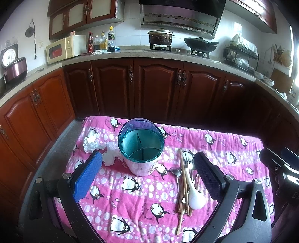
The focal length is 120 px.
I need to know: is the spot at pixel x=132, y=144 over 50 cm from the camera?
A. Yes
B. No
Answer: B
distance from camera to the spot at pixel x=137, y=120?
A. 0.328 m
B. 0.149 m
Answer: A
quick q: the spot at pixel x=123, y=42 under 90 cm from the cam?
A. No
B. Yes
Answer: A
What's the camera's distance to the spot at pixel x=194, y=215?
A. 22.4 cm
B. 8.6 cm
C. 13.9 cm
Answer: A
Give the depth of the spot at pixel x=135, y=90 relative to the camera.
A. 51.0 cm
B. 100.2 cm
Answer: B
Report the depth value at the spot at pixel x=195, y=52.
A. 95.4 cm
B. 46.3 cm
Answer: A
